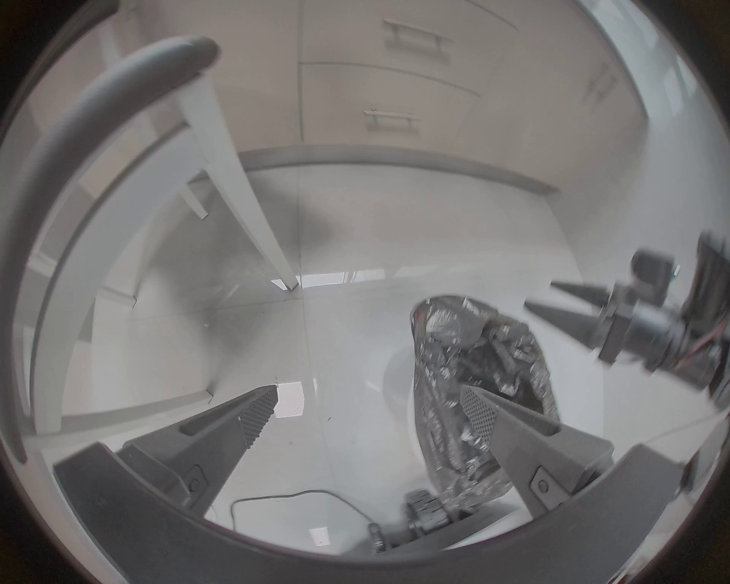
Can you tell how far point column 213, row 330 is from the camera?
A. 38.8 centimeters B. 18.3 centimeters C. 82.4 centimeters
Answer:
A. 38.8 centimeters
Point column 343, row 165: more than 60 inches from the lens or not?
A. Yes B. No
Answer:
B. No
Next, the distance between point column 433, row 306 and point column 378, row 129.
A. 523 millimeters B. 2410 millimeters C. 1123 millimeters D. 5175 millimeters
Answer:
A. 523 millimeters
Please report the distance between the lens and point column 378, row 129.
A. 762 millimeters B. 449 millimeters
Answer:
B. 449 millimeters
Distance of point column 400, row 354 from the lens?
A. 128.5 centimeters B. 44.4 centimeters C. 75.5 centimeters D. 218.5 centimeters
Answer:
B. 44.4 centimeters
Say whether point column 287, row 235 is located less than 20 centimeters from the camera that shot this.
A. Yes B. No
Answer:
B. No
